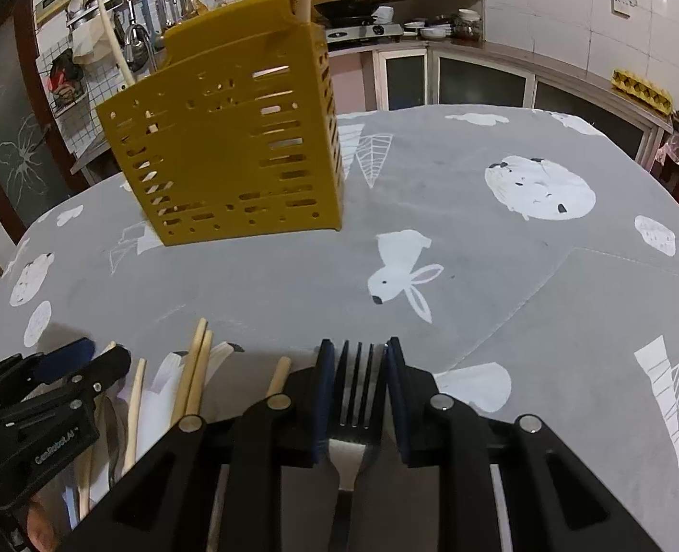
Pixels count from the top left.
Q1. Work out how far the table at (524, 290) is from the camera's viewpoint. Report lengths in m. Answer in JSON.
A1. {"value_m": 0.140}

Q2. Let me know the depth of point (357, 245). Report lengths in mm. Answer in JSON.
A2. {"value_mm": 180}

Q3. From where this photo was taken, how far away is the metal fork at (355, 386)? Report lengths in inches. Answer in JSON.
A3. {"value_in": 4.6}

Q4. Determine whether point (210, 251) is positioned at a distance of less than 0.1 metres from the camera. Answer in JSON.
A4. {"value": false}

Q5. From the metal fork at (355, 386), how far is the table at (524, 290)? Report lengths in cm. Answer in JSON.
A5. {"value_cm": 10.5}

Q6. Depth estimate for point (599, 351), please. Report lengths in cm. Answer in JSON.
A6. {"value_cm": 10.6}

